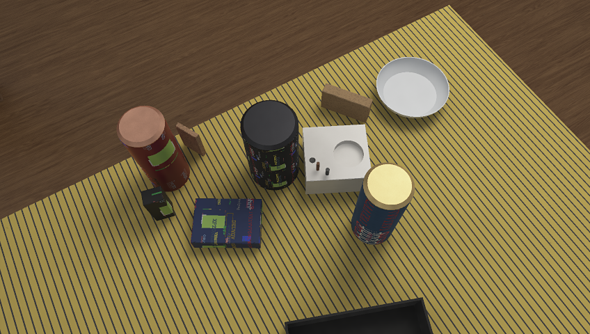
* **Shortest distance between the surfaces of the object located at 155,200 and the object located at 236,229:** 2.9 centimetres
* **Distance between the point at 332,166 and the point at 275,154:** 9.4 centimetres
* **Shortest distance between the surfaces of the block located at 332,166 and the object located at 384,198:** 2.1 centimetres
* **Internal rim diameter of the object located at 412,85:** 10.0 centimetres
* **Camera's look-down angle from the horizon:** 64 degrees
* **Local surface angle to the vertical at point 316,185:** 0 degrees
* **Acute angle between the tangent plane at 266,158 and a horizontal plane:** 90 degrees
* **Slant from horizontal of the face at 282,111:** 0 degrees
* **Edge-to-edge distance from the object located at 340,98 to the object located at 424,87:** 1.7 centimetres
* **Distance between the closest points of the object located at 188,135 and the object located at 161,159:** 1.9 centimetres
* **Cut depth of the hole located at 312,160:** 1.1 centimetres
